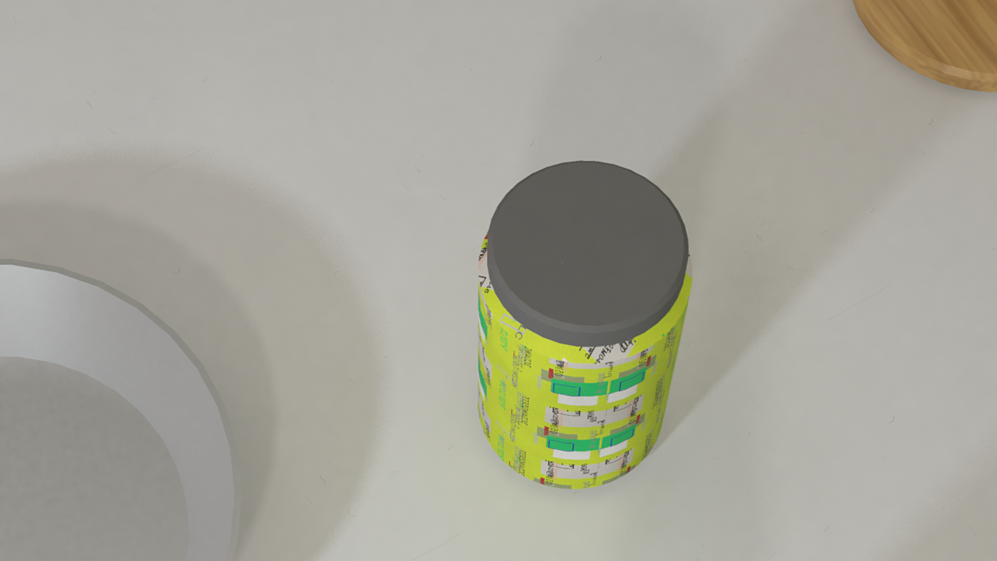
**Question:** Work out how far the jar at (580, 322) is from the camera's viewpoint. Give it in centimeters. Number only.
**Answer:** 64.3

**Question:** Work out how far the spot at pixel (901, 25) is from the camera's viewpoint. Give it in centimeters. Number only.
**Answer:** 87.7

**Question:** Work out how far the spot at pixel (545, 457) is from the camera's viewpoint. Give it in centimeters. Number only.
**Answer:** 73.5

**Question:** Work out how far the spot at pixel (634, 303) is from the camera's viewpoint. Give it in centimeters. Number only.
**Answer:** 64.7

